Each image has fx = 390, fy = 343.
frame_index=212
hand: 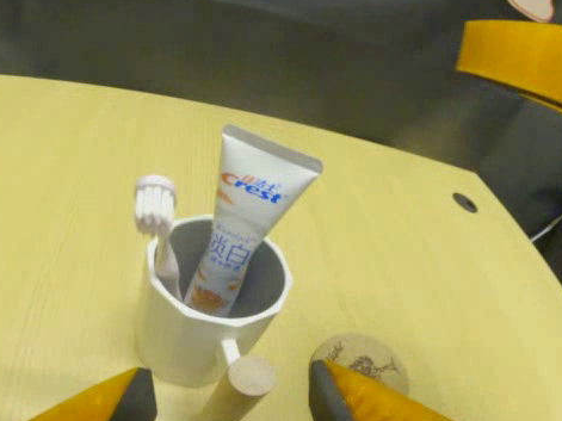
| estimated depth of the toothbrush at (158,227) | 11.6cm |
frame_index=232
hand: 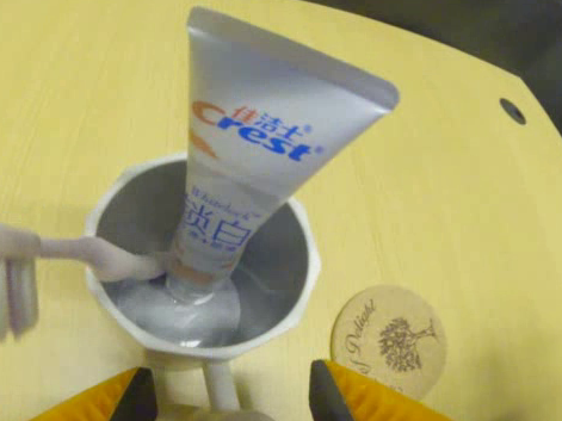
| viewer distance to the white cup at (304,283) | 13.8cm |
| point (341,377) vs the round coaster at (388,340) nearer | point (341,377) |
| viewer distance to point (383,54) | 46.3cm |
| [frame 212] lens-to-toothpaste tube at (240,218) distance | 19.1cm |
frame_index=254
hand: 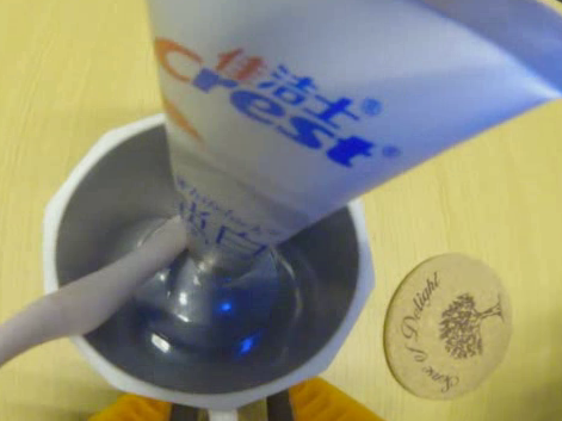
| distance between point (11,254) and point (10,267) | 0.8cm |
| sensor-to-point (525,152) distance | 26.3cm |
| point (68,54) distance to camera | 18.9cm |
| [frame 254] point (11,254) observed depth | 16.0cm |
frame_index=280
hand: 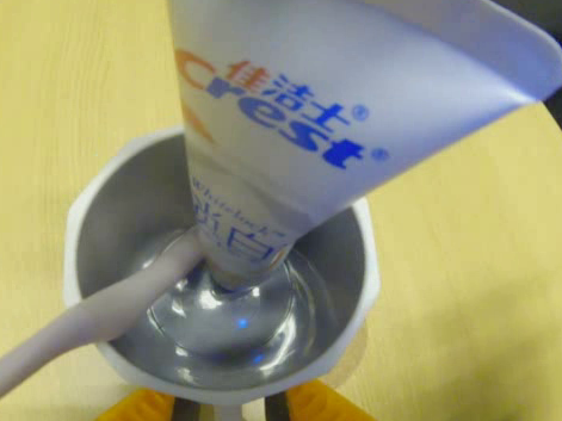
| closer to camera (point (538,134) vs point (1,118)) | point (1,118) |
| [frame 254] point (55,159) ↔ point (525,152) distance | 33.3cm |
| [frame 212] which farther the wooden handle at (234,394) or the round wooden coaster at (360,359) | the round wooden coaster |
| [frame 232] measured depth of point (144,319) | 19.7cm |
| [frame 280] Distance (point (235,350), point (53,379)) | 14.7cm |
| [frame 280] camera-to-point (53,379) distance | 19.0cm |
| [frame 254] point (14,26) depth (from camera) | 18.3cm |
